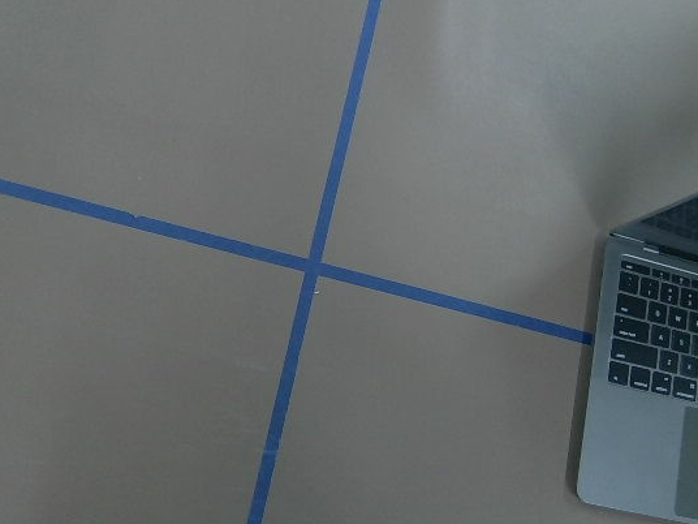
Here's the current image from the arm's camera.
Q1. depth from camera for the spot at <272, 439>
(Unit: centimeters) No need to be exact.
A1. 43 cm

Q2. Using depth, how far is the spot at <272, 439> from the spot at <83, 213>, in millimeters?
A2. 211 mm

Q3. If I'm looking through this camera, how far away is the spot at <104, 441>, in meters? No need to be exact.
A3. 0.40 m

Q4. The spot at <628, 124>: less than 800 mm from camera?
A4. yes

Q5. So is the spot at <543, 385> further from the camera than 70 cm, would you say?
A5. no

